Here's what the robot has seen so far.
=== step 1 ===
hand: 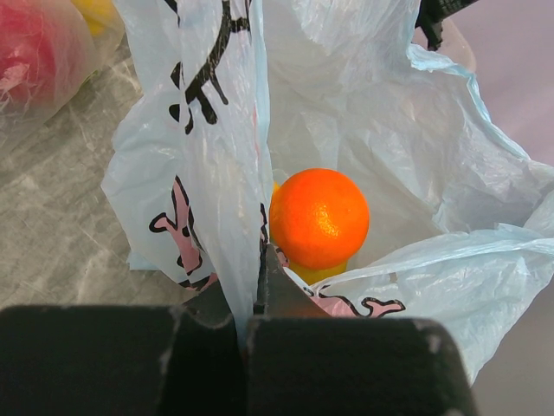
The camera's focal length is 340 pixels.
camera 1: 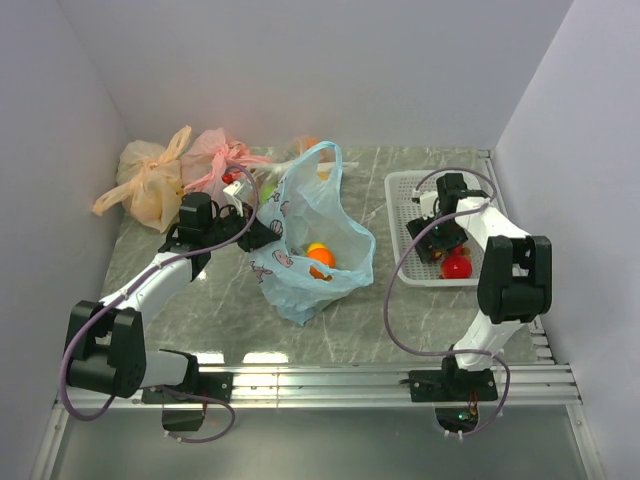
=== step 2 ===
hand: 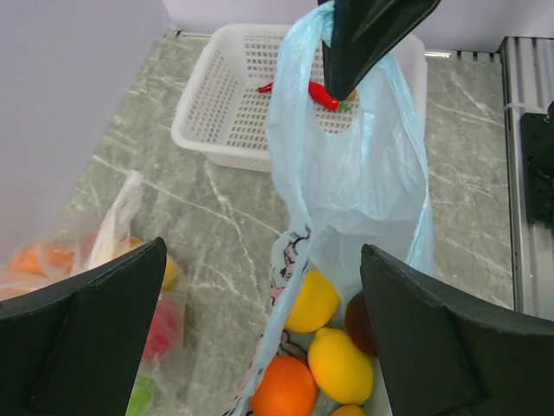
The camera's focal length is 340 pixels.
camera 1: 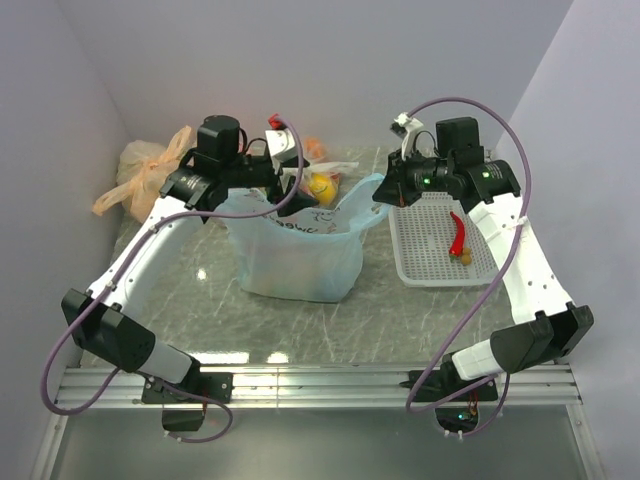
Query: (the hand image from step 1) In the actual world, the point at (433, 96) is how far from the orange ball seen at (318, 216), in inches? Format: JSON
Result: {"result_in": 5.3}
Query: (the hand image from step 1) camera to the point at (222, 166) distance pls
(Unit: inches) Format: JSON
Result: {"result_in": 3.3}
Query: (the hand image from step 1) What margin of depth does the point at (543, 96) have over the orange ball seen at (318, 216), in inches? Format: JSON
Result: {"result_in": 15.6}
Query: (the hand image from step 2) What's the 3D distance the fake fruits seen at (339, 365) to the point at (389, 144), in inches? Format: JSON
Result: {"result_in": 10.0}
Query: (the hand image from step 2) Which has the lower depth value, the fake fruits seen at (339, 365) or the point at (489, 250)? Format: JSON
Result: {"result": "fake fruits seen at (339, 365)"}
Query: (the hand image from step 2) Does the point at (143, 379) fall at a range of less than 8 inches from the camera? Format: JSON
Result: {"result": false}
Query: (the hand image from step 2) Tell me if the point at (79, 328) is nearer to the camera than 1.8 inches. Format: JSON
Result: {"result": false}
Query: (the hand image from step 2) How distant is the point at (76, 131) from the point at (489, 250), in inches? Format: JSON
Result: {"result_in": 26.8}
